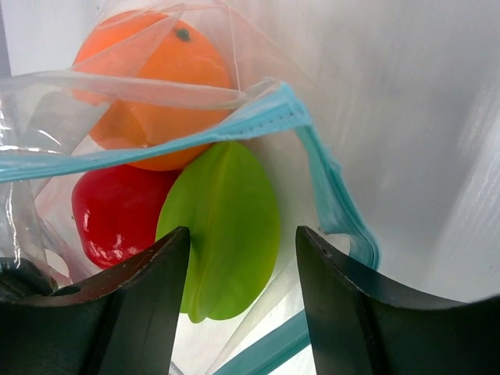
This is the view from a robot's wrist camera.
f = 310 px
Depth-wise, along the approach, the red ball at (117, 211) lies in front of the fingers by 0.4 inches.
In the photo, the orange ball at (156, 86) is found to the left of the gripper.
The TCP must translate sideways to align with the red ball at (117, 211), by 2.5 inches left.
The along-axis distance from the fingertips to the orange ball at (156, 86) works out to 1.7 inches.
